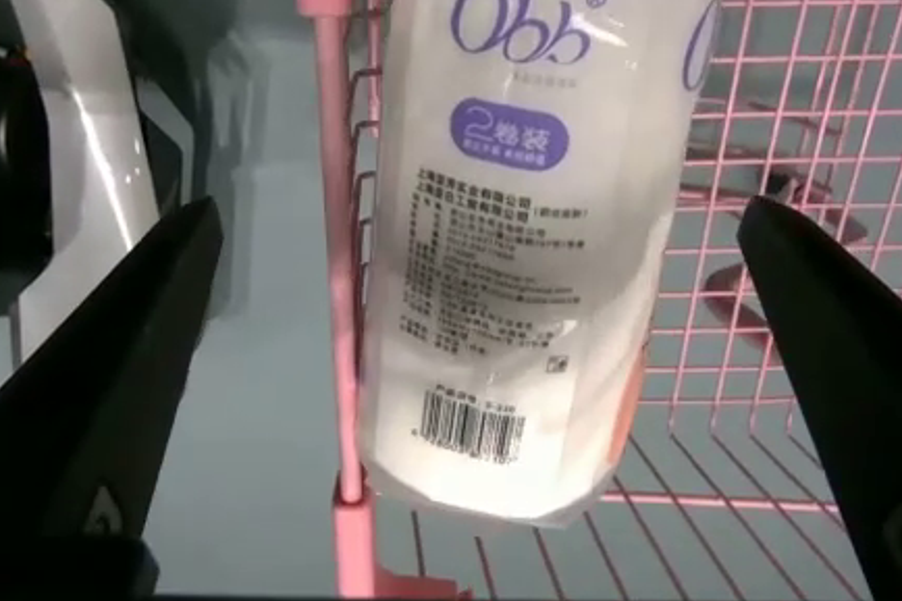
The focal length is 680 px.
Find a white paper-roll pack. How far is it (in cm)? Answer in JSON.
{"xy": [531, 184], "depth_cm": 14.0}
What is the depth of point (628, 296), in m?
0.156
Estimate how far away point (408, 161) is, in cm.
15.4
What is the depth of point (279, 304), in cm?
99.4
